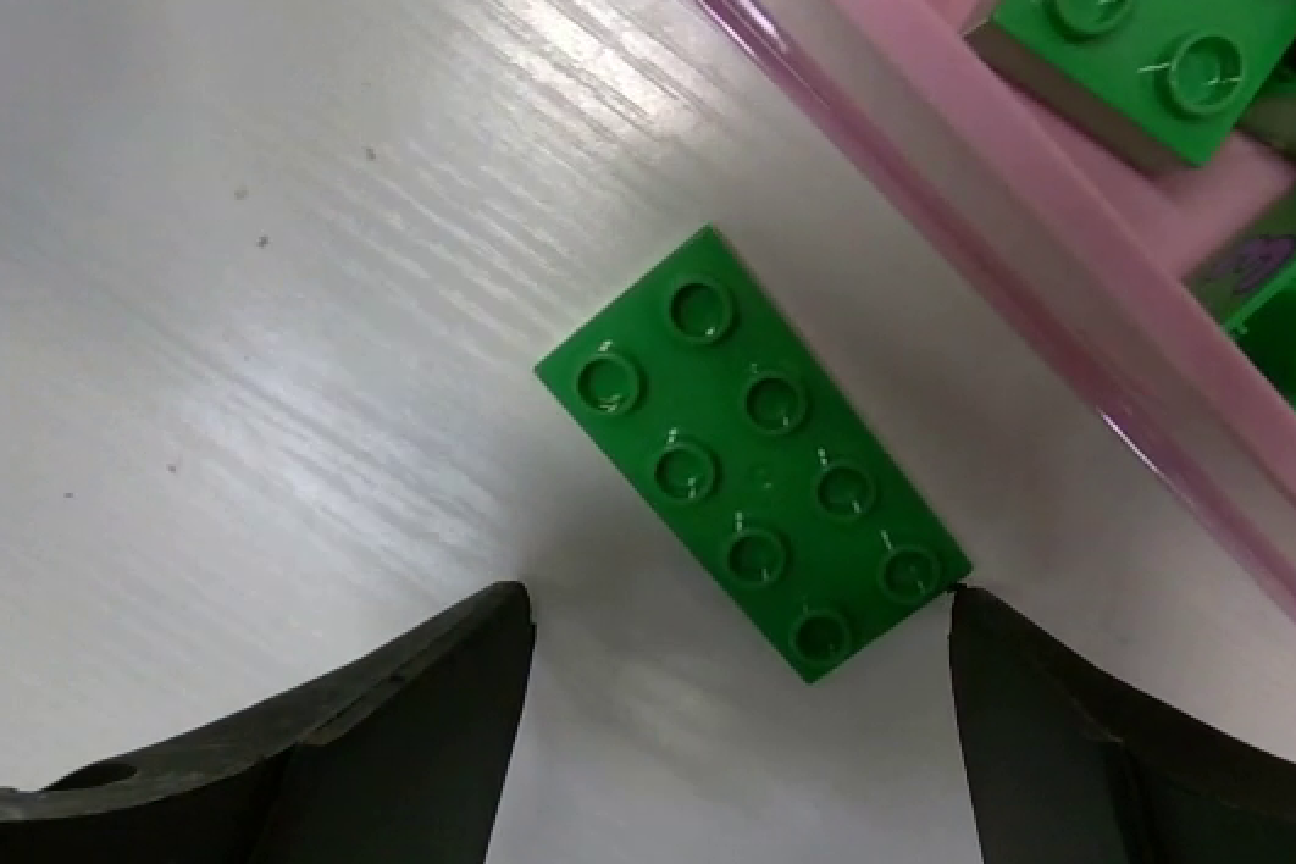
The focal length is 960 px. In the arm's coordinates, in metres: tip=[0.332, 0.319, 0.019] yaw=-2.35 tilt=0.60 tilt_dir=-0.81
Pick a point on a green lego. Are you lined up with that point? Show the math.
Green lego: at (689, 381)
Where the gripper would land, going straight down: (735, 608)
Error right in the picture ≈ -0.005 m
Error up in the picture ≈ 0.037 m
Picture right, in the arm's axes = (cos(yaw), sin(yaw)) = (cos(-2.35), sin(-2.35)) = (-0.703, -0.711)
Picture up, in the arm's axes = (-sin(yaw), cos(yaw)) = (0.711, -0.703)
Move = error right × picture right + error up × picture up = -0.005 × (-0.703, -0.711) + 0.037 × (0.711, -0.703) = (0.030, -0.022) m
Target = tip + move = (0.332, 0.319) + (0.030, -0.022) = (0.362, 0.297) m
Distance to move = √(0.030² + (-0.022)²) = 0.037 m
Lined up (within 0.02 m)? 0.037 ≥ 0.02, so no
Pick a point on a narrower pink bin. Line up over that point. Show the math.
Narrower pink bin: at (853, 3)
Where the gripper would land, going straight down: (735, 608)
Error right in the picture ≈ 0.010 m
Error up in the picture ≈ 0.071 m
Picture right, in the arm's axes = (cos(yaw), sin(yaw)) = (cos(-2.35), sin(-2.35)) = (-0.703, -0.711)
Picture up, in the arm's axes = (-sin(yaw), cos(yaw)) = (0.711, -0.703)
Move = error right × picture right + error up × picture up = 0.010 × (-0.703, -0.711) + 0.071 × (0.711, -0.703) = (0.043, -0.057) m
Target = tip + move = (0.332, 0.319) + (0.043, -0.057) = (0.375, 0.262) m
Distance to move = √(0.043² + (-0.057)²) = 0.071 m
Already lined up (within 0.02 m)? 0.071 ≥ 0.02, so no
